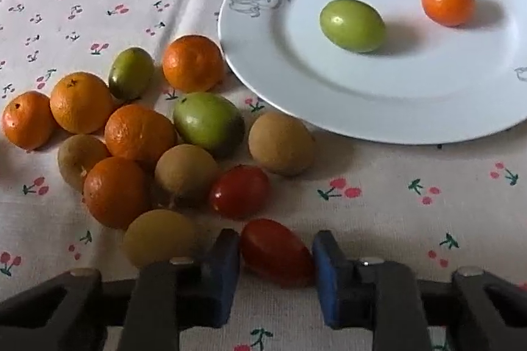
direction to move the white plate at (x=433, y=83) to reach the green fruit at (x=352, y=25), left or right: left
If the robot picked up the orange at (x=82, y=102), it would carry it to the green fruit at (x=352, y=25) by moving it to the right in the frame.
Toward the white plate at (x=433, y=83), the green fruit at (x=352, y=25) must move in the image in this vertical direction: down.
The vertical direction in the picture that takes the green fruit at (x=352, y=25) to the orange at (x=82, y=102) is down.
